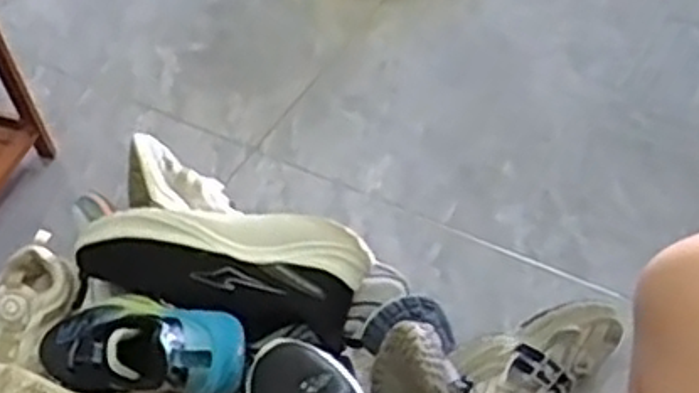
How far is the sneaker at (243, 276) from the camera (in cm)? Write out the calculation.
Opposite edges: (75, 248), (367, 276)
Physical size across the line of sight ≈ 28.5 cm
Apparent size = √((367 − 75)² + (276 − 248)²) = 293 px
Focal length ≈ 940 px
Depth = focal length × physical size ÷ apparent size = 940 × 28.5 ÷ 293 = 91.4 cm
